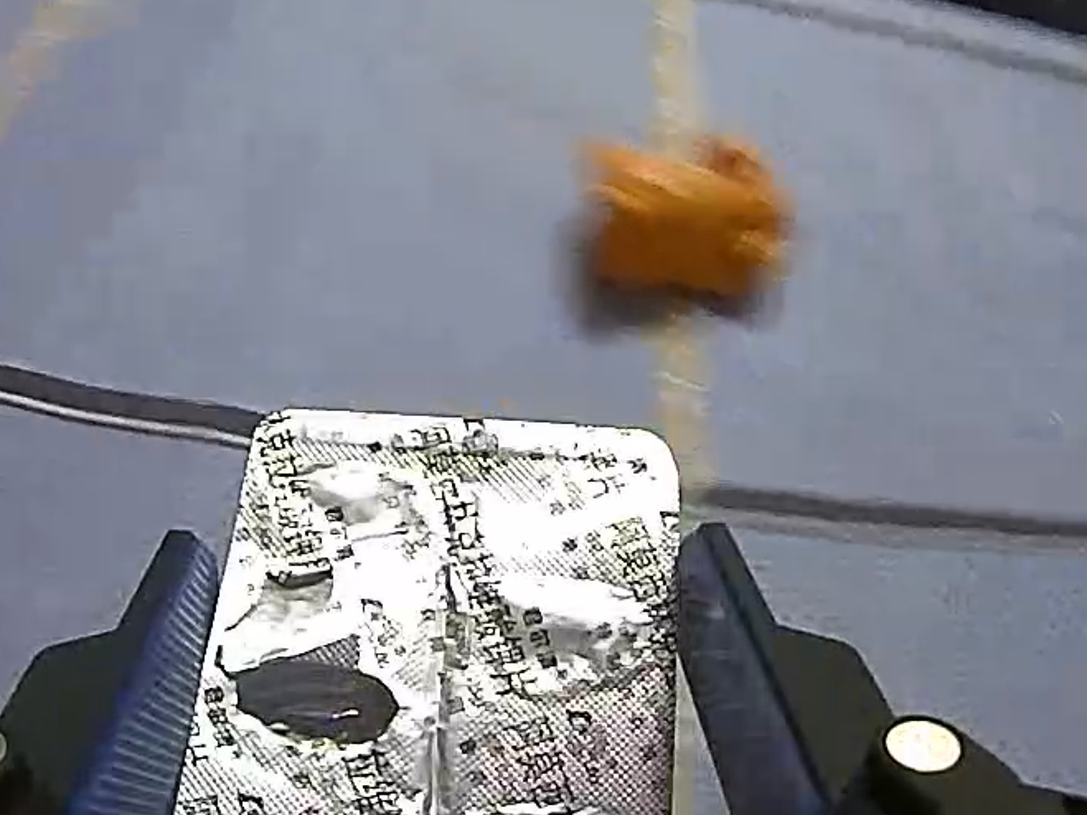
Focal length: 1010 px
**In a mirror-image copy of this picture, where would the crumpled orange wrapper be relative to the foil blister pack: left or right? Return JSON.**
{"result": "left"}

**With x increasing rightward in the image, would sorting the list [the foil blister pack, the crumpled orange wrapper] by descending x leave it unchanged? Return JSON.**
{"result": "no"}

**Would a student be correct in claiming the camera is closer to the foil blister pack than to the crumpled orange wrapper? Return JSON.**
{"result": "yes"}

